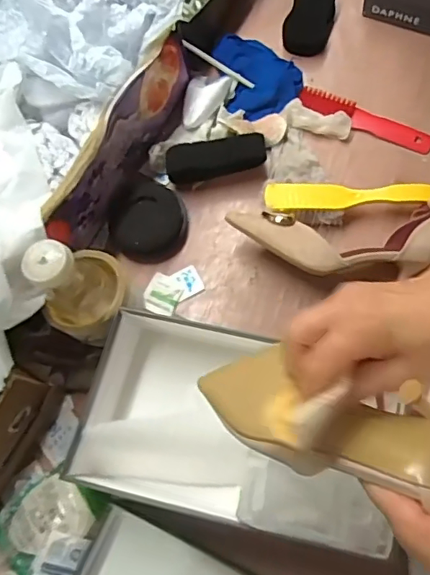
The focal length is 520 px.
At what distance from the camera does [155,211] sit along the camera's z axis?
64.1cm

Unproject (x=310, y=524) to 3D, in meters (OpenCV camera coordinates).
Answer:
(0.085, 0.195, 0.489)

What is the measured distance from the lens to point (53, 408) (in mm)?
624

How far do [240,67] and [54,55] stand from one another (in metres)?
0.249

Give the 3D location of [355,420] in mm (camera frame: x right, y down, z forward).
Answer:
(90, 80, 343)

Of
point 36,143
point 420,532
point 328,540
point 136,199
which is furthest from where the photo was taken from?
point 136,199

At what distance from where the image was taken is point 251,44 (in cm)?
72.2

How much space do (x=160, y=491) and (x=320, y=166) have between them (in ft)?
1.353

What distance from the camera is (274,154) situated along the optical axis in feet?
2.208

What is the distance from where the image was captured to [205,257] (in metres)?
0.658

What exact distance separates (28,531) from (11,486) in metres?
0.047

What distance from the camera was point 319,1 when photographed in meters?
0.714

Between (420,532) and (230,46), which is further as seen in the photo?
(230,46)

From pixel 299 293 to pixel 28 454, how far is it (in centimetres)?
32.8

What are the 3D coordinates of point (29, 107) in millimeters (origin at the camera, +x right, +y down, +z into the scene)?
(-221, -219, 629)

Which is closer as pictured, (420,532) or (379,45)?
(420,532)

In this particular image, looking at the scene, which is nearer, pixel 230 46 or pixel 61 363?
pixel 61 363

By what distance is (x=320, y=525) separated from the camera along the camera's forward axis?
0.490m

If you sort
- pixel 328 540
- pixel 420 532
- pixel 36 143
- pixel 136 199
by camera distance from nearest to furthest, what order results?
pixel 420 532 → pixel 328 540 → pixel 36 143 → pixel 136 199

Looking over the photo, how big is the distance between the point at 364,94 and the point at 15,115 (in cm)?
44.7

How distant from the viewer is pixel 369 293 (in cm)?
31.9

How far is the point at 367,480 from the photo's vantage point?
1.095 feet
